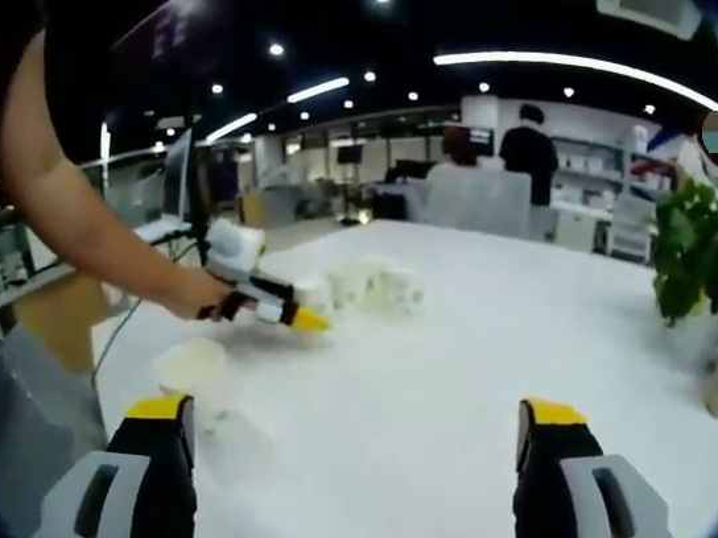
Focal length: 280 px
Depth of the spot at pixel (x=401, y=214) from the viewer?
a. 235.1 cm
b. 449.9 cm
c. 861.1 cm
b
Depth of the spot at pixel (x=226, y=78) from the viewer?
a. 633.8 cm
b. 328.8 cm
b
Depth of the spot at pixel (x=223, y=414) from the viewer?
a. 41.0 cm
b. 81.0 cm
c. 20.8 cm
c
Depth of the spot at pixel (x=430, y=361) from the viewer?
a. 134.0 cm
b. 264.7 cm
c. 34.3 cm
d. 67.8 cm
c
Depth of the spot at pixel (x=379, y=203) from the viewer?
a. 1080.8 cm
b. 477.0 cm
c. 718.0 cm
b
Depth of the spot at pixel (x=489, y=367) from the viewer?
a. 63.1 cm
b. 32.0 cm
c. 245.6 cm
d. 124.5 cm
b
